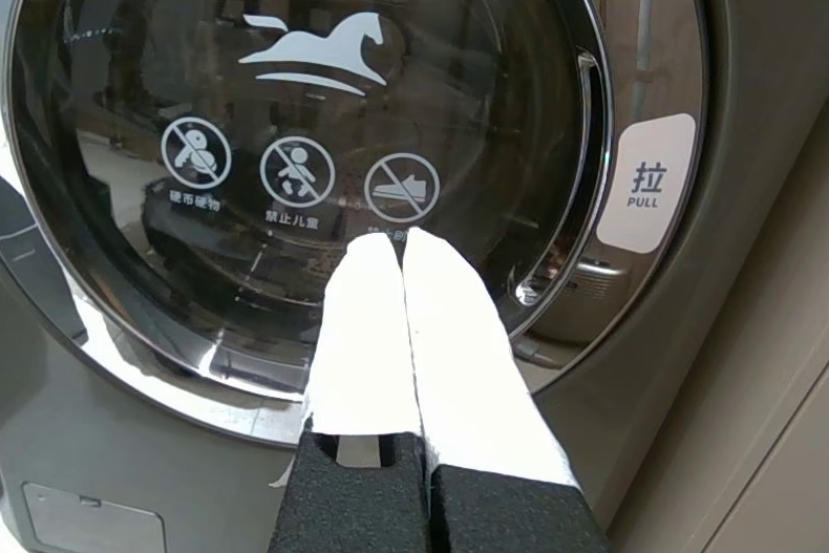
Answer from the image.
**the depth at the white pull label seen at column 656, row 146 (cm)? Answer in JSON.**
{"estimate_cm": 44.4}

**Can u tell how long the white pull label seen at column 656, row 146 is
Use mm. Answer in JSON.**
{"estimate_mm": 94}

